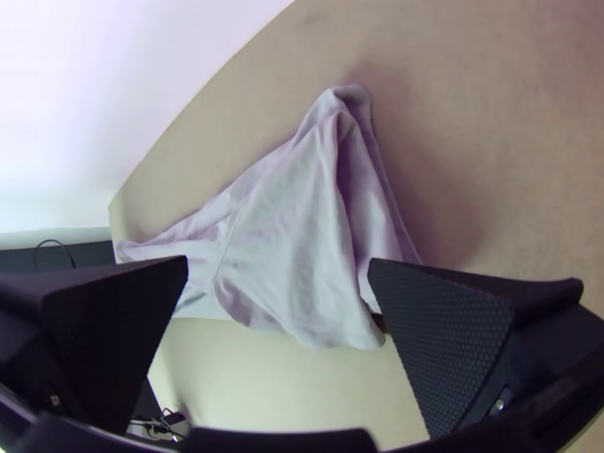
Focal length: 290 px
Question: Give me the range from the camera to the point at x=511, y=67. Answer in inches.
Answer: ~5.0 in

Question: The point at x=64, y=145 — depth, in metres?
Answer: ~0.385 m

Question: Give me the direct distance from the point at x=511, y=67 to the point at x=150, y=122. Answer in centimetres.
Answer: ~50.1 cm

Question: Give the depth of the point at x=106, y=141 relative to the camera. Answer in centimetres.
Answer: ~43.0 cm

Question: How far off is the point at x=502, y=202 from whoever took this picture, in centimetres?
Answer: ~15.1 cm

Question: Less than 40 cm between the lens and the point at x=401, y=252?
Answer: yes

